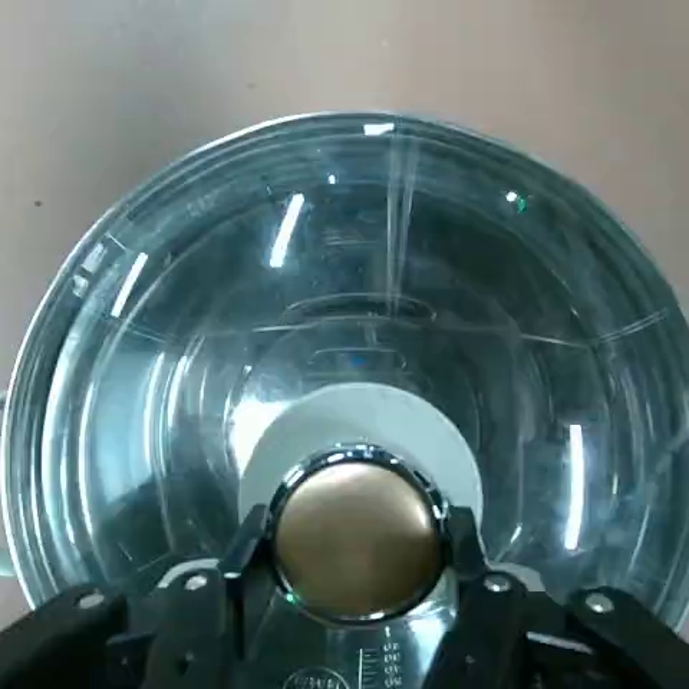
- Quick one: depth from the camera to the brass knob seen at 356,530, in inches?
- Approx. 5.2 in
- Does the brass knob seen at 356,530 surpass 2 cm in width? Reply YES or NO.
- YES
